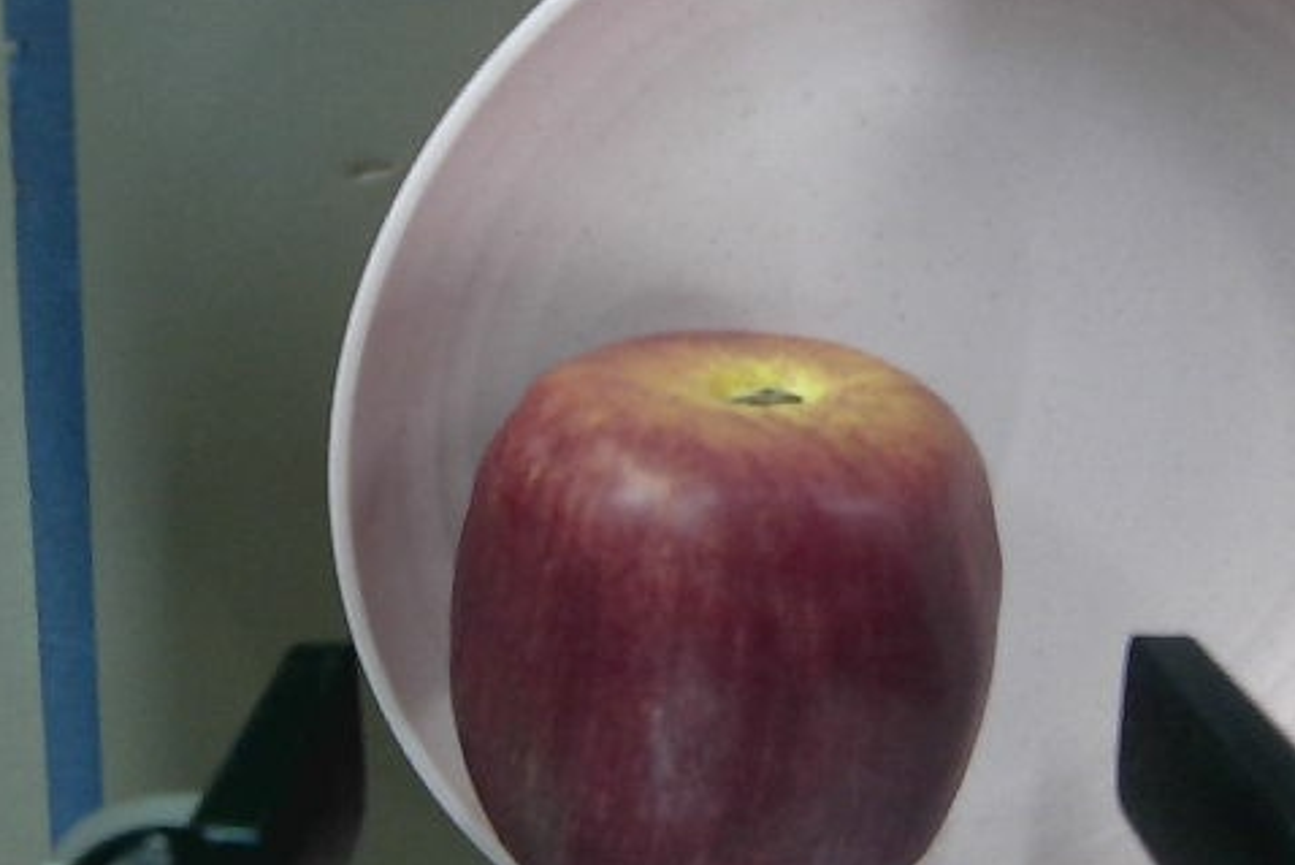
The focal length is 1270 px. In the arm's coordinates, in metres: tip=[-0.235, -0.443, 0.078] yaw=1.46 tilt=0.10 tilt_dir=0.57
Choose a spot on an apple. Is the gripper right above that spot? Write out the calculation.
Apple: at (727, 565)
Where the gripper would land: (736, 677)
Error right in the picture ≈ -0.002 m
Error up in the picture ≈ 0.021 m
Picture right, in the arm's axes = (cos(yaw), sin(yaw)) = (cos(1.46), sin(1.46)) = (0.111, 0.994)
Picture up, in the arm's axes = (-sin(yaw), cos(yaw)) = (-0.994, 0.111)
Move = error right × picture right + error up × picture up = -0.002 × (0.111, 0.994) + 0.021 × (-0.994, 0.111) = (-0.021, 0.000) m
New position = tip + move = (-0.235, -0.443) + (-0.021, 0.000) = (-0.256, -0.443) m
Length of the move = √((-0.021)² + 0.000²) = 0.021 m
Lined up (within 0.02 m)? 0.021 ≥ 0.02, so no
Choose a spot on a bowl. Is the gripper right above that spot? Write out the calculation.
Bowl: at (1076, 109)
Where the gripper would land: (736, 677)
Error right in the picture ≈ 0.060 m
Error up in the picture ≈ 0.064 m
Picture right, in the arm's axes = (cos(yaw), sin(yaw)) = (cos(1.46), sin(1.46)) = (0.111, 0.994)
Picture up, in the arm's axes = (-sin(yaw), cos(yaw)) = (-0.994, 0.111)
Move = error right × picture right + error up × picture up = 0.060 × (0.111, 0.994) + 0.064 × (-0.994, 0.111) = (-0.057, 0.067) m
New position = tip + move = (-0.235, -0.443) + (-0.057, 0.067) = (-0.292, -0.376) m
Length of the move = √((-0.057)² + 0.067²) = 0.088 m
Lined up (within 0.02 m)? 0.088 ≥ 0.02, so no
